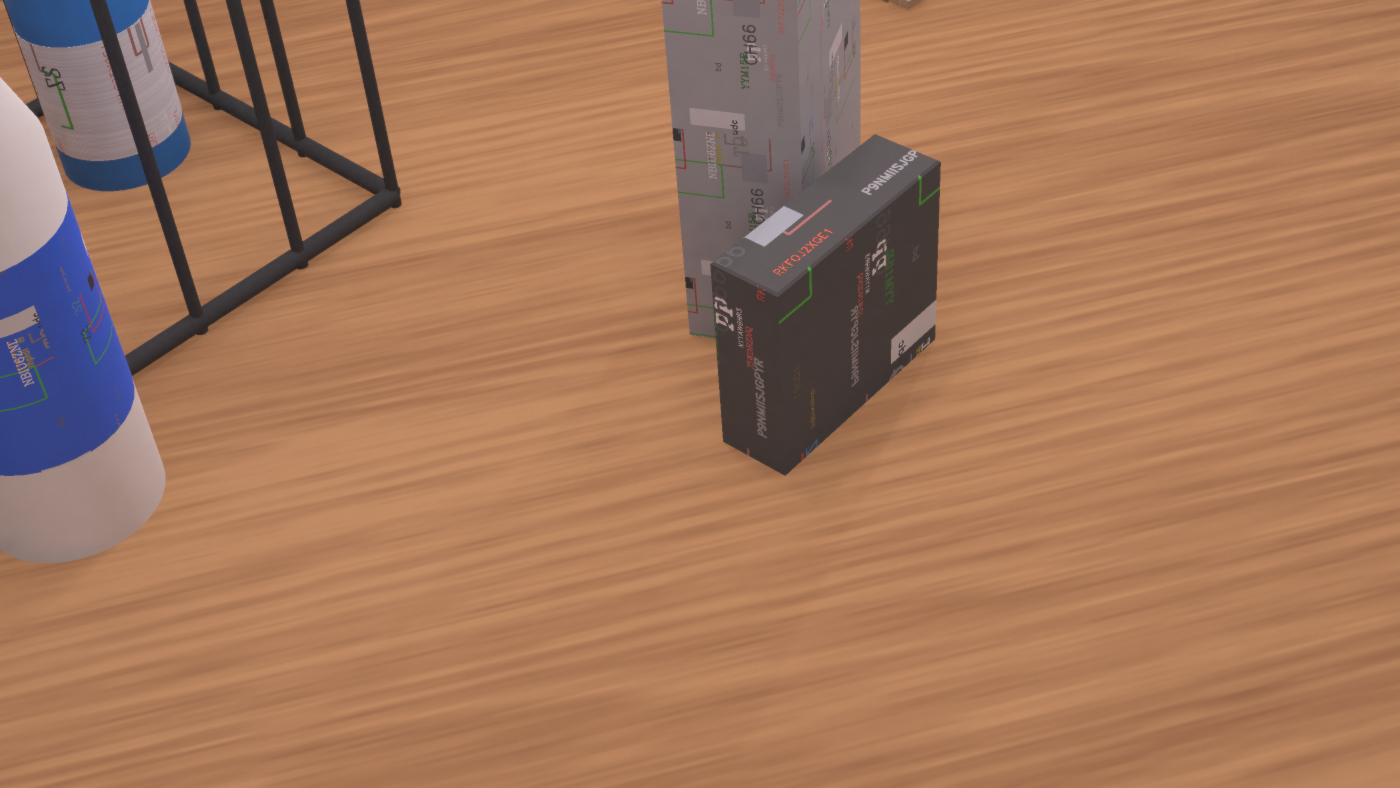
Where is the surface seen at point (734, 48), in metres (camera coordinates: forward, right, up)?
(0.586, 0.011, 0.106)

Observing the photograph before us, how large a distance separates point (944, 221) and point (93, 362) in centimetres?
31.2

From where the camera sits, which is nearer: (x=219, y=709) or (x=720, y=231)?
(x=219, y=709)

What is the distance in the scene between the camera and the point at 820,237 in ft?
1.923

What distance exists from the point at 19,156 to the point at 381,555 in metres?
0.165

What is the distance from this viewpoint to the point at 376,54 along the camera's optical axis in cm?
82.2

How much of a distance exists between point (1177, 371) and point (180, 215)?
38.4cm

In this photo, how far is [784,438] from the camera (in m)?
0.608

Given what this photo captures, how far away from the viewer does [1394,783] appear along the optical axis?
20.48 inches

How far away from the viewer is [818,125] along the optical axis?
2.051 feet

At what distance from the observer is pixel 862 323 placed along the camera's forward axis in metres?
0.617

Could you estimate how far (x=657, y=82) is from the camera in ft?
2.603

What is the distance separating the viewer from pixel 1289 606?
0.568 metres

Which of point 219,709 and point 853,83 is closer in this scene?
point 219,709

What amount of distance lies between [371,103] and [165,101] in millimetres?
100

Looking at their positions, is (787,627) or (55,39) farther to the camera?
(55,39)

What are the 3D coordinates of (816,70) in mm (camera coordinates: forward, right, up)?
(609, 37, 104)
